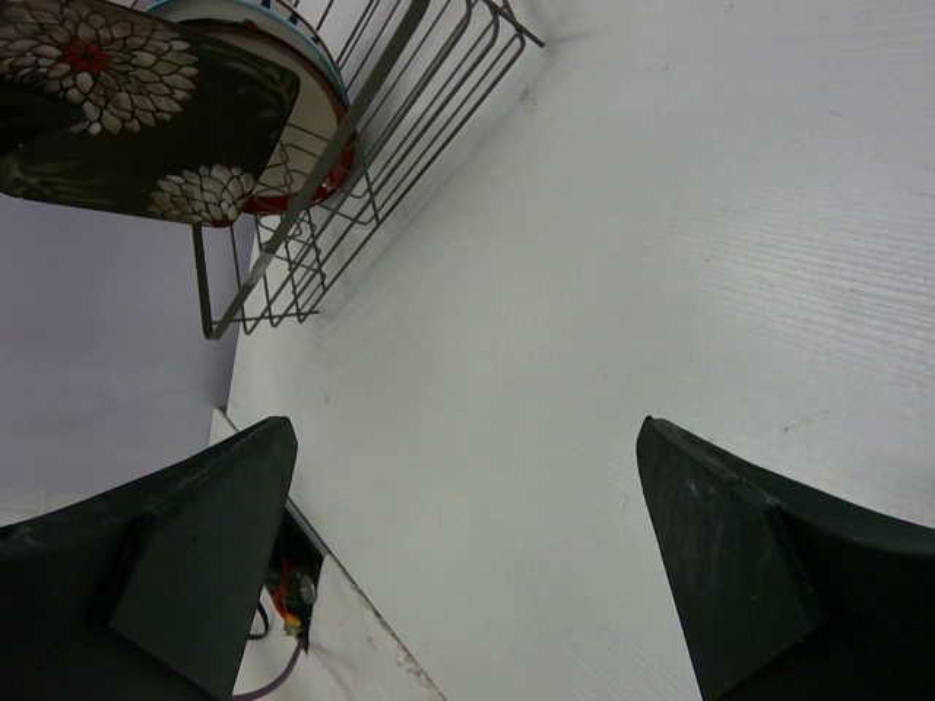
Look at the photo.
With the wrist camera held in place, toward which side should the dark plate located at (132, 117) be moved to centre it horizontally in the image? right
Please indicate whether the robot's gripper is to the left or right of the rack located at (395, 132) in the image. right
